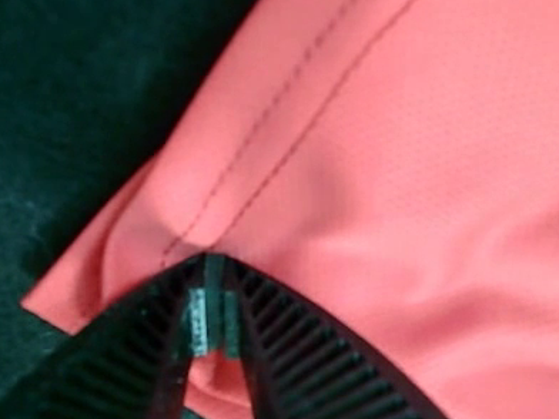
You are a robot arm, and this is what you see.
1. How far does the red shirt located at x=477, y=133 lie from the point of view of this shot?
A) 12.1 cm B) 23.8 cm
A) 12.1 cm
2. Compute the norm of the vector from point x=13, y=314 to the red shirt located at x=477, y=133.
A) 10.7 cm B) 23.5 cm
A) 10.7 cm
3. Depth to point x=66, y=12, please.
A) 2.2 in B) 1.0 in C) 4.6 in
C) 4.6 in
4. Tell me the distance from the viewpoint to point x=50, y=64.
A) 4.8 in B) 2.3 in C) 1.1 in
A) 4.8 in
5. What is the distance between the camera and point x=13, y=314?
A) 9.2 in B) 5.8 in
B) 5.8 in
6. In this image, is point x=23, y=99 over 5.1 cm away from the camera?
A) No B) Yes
B) Yes
